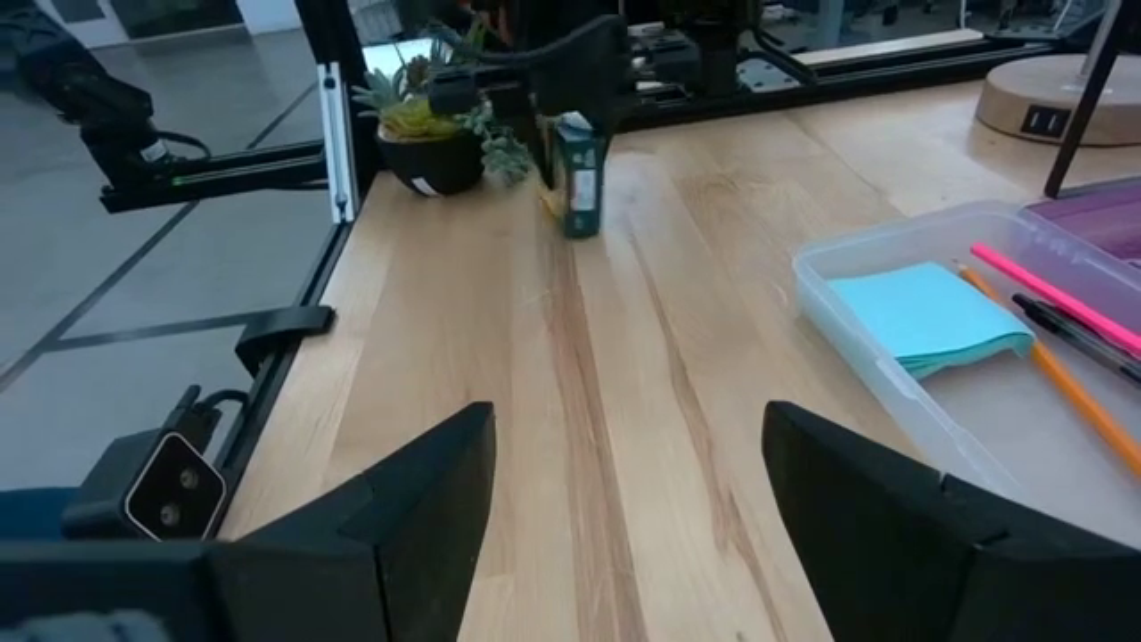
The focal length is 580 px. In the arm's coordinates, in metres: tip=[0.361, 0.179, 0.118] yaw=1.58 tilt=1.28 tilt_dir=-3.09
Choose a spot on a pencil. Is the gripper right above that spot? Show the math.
Pencil: at (1083, 402)
Going straight down, the gripper lands: below the picture
Gap right in the picture ≈ 0.193 m
Gap up in the picture ≈ 0.099 m
Picture right, in the arm's axes = (cos(yaw), sin(yaw)) = (cos(1.58), sin(1.58)) = (-0.009, 1.000)
Picture up, in the arm's axes = (-sin(yaw), cos(yaw)) = (-1.000, -0.009)
Move = gap right × picture right + gap up × picture up = 0.193 × (-0.009, 1.000) + 0.099 × (-1.000, -0.009) = (-0.101, 0.192) m
New position = tip + move = (0.361, 0.179) + (-0.101, 0.192) = (0.260, 0.371) m
Distance to move = √((-0.101)² + 0.192²) = 0.217 m
Lined up (within 0.02 m)? 0.217 ≥ 0.02, so no
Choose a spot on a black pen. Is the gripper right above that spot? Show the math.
Black pen: at (1059, 323)
Going straight down, the gripper lands: below the picture
Gap right in the picture ≈ 0.213 m
Gap up in the picture ≈ 0.147 m
Picture right, in the arm's axes = (cos(yaw), sin(yaw)) = (cos(1.58), sin(1.58)) = (-0.009, 1.000)
Picture up, in the arm's axes = (-sin(yaw), cos(yaw)) = (-1.000, -0.009)
Move = gap right × picture right + gap up × picture up = 0.213 × (-0.009, 1.000) + 0.147 × (-1.000, -0.009) = (-0.149, 0.212) m
New position = tip + move = (0.361, 0.179) + (-0.149, 0.212) = (0.212, 0.391) m
Distance to move = √((-0.149)² + 0.212²) = 0.259 m
Lined up (within 0.02 m)? 0.259 ≥ 0.02, so no
